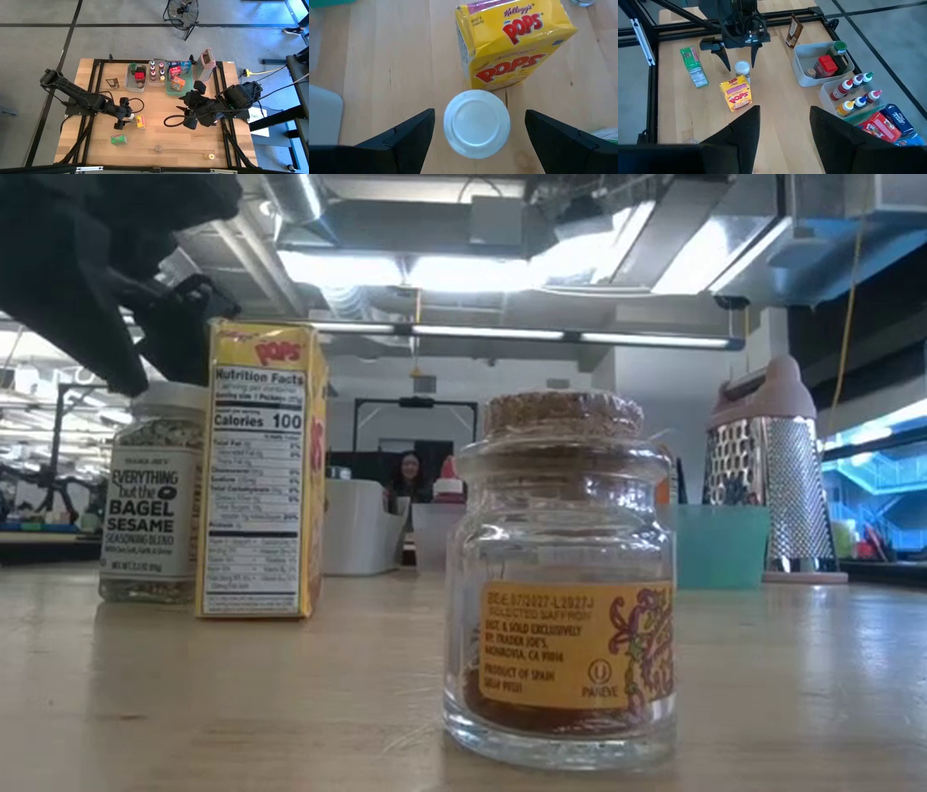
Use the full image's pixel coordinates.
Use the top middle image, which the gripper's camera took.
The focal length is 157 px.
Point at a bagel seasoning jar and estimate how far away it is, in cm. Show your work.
Pixel: (477, 123)
Opposite edges: (476, 90), (476, 158)
Size in pixels = 158 - 90 = 68 px
Actual size ≈ 4.3 cm
Distance from the camera = focal length · actual size / size in pixels = 157 · 4.3 / 68 = 9.9 cm
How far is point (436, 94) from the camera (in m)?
0.22
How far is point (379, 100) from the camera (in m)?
0.23
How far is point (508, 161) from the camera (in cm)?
19.2
